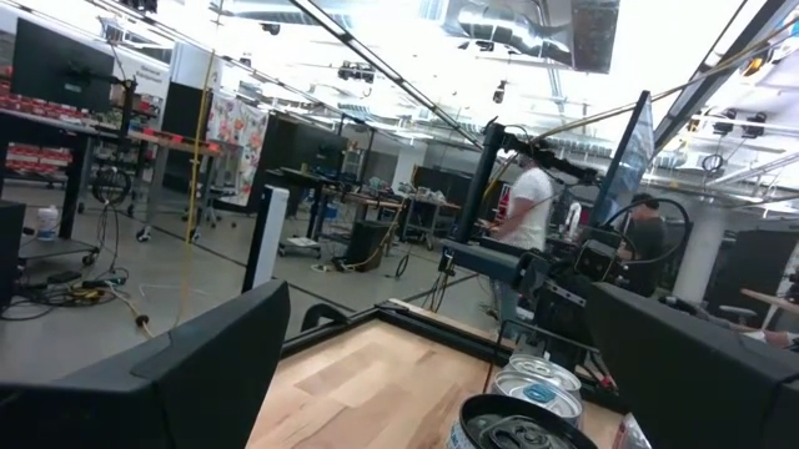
how to center the jaws on the silver can near <522, 386>? left or right, up or down, how much
(Unit: cm) Reply in plain English.
Pointing the fingers straight at the silver can near <522, 386> calls for a shift of 6.3 cm right and 12.1 cm down.

Quick check: fingertips to the silver can near <522, 386>, along the approach axis, how far? (Unit: cm) Reply in plain English.
Moving straight along its axis, the tool tip reaches the level of the silver can near <522, 386> after 10.4 cm.

